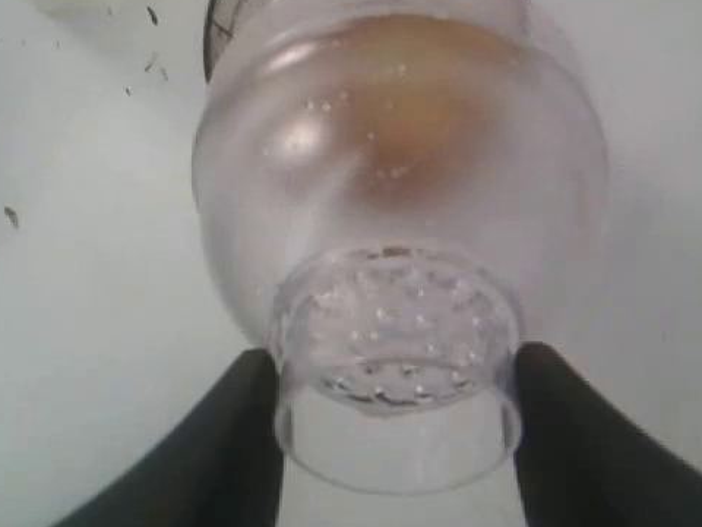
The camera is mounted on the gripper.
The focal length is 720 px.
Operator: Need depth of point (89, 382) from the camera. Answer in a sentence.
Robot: The camera is 358 mm from point (89, 382).
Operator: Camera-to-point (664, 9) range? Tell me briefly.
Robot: Depth: 315 mm.
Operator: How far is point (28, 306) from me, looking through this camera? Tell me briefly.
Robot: 359 mm from the camera.
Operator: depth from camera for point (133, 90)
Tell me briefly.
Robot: Approximately 345 mm.
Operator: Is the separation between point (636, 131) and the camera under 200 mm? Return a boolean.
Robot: False
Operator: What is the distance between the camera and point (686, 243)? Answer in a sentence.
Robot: I'd say 321 mm.
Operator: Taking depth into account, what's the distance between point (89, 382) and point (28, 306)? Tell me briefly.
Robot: ~47 mm
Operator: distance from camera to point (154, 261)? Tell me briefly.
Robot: Close to 350 mm.
